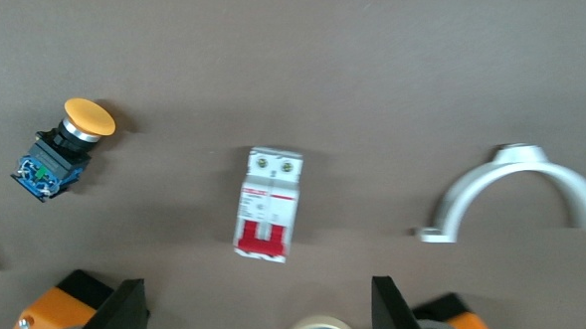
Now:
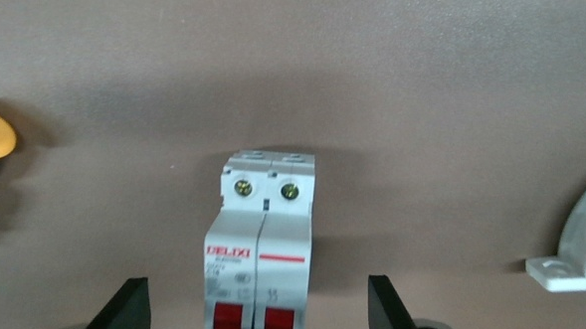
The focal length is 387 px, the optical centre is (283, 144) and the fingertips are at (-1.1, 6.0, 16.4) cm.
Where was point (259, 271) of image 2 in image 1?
[270, 203]
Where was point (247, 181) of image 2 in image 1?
[265, 159]
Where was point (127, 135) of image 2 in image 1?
[185, 130]
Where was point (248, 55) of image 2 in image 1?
[265, 91]
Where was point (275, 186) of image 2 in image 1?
[280, 163]
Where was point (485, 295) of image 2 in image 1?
[392, 249]
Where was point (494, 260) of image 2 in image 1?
[398, 227]
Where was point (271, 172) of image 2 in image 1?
[278, 156]
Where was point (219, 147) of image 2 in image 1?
[242, 143]
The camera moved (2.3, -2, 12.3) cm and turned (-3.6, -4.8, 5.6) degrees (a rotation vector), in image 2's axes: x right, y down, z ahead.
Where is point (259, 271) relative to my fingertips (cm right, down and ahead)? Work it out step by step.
In image 1: (270, 203)
Lens distortion: small
Without the rotation = (270, 203) rotated by (3.6, 4.8, -5.6) degrees = (307, 178)
Parallax in y = 178 - 271 = -93 px
Pixels from centre = 178 - 144 = 34 px
Depth = (focal length × move down - pixels from centre × move ahead) / parallax = (387 × (-2) - 34 × 12.3) / (-93) = (-774 - 418.2) / (-93) = -1192.2 / (-93) = 12.8 cm
Right of the camera = (x - centre x) × depth / focal length = (259 - 283) × 12.8 / 387 = -0.8 cm
Down from the camera = (y - centre y) × depth / focal length = (271 - 144) × 12.8 / 387 = 4.2 cm
From the fingertips = (right, down, depth) - fingertips = (-0.8, 4.2, 12.8) - (-1.1, 6.0, 16.4) = (0.3, -1.8, -3.6) cm
Between the fingers? no
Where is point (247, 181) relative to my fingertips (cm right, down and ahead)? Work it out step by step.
In image 1: (265, 159)
Lens distortion: small
Without the rotation = (265, 159) rotated by (3.6, 4.8, -5.6) degrees = (298, 135)
Parallax in x = 298 - 247 = 51 px
Pixels from centre = 298 - 283 = 15 px
Depth = (focal length × move right - pixels from centre × move ahead) / parallax = (387 × 2.3 - 15 × 12.3) / 51 = (890.1 - 184.5) / 51 = 705.6 / 51 = 13.8 cm
Right of the camera = (x - centre x) × depth / focal length = (247 - 283) × 13.8 / 387 = -1.3 cm
Down from the camera = (y - centre y) × depth / focal length = (181 - 144) × 13.8 / 387 = 1.3 cm
From the fingertips = (right, down, depth) - fingertips = (-1.3, 1.3, 13.8) - (-1.1, 6.0, 16.4) = (-0.2, -4.7, -2.6) cm
Between the fingers? no
